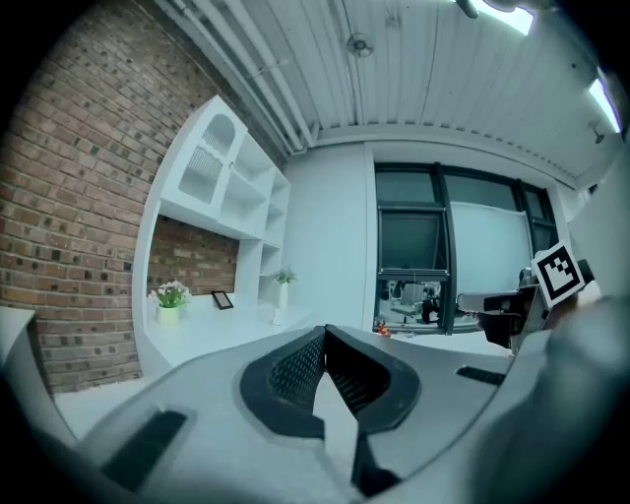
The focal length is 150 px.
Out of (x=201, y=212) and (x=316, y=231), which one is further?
(x=316, y=231)

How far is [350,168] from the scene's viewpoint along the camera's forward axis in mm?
1601

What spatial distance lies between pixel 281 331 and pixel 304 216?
48.79 inches

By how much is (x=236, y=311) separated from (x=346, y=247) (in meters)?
1.089

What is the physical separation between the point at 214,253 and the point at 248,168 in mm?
750

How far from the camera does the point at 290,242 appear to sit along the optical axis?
1.599 metres

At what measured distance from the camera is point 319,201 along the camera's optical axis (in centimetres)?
161.0

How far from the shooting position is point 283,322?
787 millimetres

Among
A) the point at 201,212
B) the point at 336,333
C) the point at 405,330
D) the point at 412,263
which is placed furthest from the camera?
the point at 412,263

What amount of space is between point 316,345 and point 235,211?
1216mm

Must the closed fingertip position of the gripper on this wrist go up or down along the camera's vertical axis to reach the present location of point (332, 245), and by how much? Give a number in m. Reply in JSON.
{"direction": "up", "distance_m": 0.119}

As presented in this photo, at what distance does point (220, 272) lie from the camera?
1.006 meters

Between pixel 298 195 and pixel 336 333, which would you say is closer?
pixel 336 333

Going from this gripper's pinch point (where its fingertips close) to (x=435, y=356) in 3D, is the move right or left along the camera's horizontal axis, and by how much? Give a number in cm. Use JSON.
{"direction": "right", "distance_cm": 4.9}

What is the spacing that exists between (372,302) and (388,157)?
1897 millimetres

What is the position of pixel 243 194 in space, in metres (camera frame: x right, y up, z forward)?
(-0.552, 0.425, 0.986)

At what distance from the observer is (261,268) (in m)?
1.306

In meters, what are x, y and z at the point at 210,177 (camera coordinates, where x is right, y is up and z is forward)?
(-0.530, 0.364, 0.588)

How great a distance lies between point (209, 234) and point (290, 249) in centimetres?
83.2

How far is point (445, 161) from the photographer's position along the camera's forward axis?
154.7cm

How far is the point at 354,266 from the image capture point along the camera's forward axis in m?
1.407

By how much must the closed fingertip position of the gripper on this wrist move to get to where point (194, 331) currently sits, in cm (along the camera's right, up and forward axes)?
(-52.5, -27.7, 35.9)

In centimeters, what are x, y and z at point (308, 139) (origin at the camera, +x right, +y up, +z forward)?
(-11.5, 127.7, 144.5)

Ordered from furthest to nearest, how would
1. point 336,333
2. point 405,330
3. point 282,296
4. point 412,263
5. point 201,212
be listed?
point 412,263 > point 405,330 > point 282,296 > point 201,212 > point 336,333

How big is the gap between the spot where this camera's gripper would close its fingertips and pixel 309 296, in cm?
139.9

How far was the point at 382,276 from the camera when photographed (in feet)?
5.147

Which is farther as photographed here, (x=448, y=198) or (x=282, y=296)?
(x=448, y=198)
